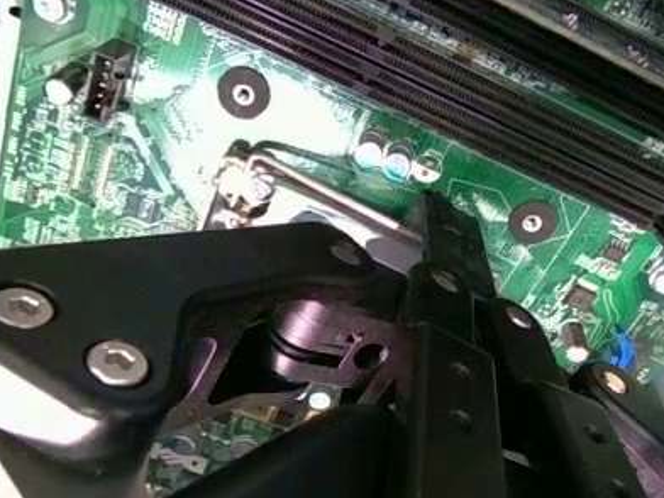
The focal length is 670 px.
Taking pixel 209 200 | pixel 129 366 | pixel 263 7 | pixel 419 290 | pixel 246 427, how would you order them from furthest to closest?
pixel 246 427 → pixel 209 200 → pixel 263 7 → pixel 419 290 → pixel 129 366

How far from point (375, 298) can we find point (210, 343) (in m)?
0.034

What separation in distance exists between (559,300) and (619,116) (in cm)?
5.2

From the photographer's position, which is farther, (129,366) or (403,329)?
(403,329)

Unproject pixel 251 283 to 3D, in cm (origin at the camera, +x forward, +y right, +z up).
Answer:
(9.8, -1.1, -0.5)

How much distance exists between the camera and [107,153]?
16.6 cm

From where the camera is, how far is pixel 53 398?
0.225ft

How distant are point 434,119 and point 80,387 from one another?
101 millimetres

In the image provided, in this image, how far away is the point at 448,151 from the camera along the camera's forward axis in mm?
156

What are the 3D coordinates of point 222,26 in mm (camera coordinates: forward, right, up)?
(144, -22, 46)

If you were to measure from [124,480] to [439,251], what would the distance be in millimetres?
79

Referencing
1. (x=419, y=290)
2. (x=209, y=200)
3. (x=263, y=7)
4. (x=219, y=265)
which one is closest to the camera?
(x=219, y=265)

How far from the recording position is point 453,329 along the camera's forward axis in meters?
0.107

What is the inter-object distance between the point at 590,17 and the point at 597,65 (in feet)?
0.040

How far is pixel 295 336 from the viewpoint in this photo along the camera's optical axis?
0.114 meters

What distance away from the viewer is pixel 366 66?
0.144 meters

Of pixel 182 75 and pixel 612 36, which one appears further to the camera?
pixel 182 75

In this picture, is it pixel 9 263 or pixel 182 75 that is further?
pixel 182 75

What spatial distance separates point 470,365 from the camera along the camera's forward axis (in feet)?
0.316

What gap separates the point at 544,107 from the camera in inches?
5.62

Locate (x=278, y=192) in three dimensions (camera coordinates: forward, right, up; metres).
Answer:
(0.163, -0.012, 0.013)

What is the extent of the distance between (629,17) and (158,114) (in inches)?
4.16

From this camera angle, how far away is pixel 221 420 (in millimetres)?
207
